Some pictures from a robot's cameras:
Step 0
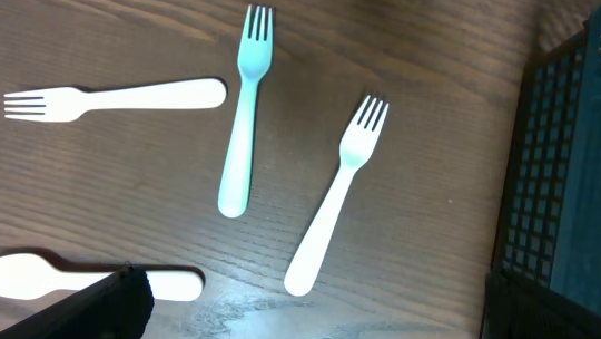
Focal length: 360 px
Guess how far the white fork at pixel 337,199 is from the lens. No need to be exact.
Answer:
28 cm
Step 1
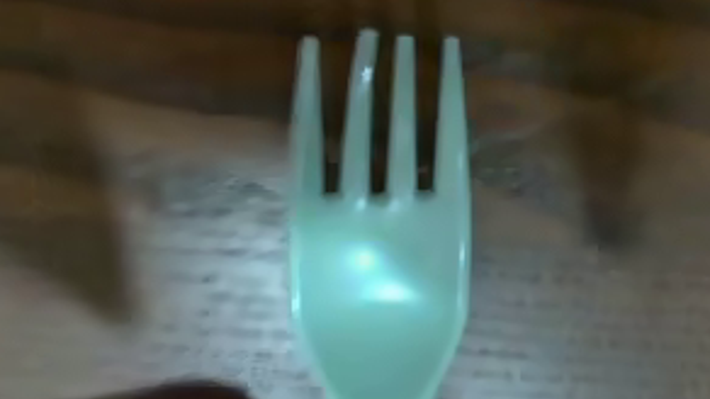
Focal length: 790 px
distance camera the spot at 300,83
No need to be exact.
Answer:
10 cm
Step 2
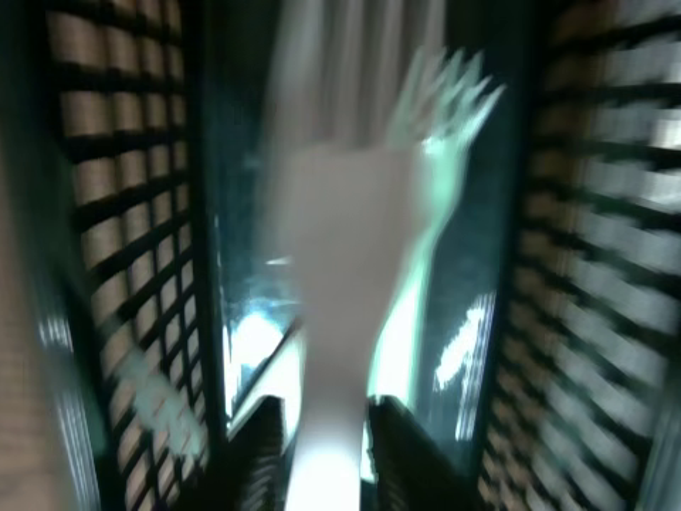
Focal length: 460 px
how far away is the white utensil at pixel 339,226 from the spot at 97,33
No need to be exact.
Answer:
8 cm
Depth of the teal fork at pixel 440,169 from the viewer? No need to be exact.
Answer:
14 cm
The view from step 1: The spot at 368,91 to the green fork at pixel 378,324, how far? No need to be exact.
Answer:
3 cm
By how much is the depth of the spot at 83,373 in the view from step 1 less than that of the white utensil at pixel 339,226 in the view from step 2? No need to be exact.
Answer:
2 cm
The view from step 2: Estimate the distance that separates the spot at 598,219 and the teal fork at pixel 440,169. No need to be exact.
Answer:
5 cm
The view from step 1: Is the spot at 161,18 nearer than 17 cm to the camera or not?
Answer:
yes
